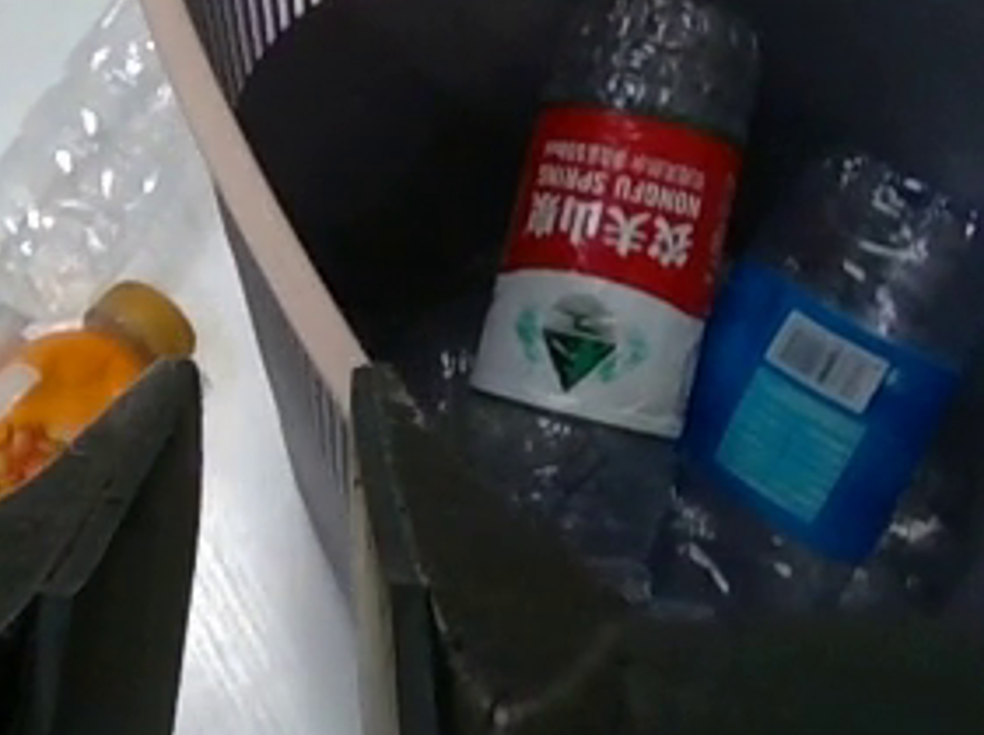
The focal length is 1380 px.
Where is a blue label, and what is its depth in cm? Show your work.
Position in the image: (821, 411)
Edges: (700, 360), (911, 471)
Span in the image = sqrt((911 - 700)^2 + (471 - 360)^2) = 238 px
Actual span ≈ 6.6 cm
Distance = focal length * actual span / span in the image = 1380 * 6.6 / 238 = 38.3 cm
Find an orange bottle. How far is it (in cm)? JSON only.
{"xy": [26, 404], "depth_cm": 45.7}
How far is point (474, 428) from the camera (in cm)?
40.8
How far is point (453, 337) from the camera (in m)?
0.51
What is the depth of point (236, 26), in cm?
32.7
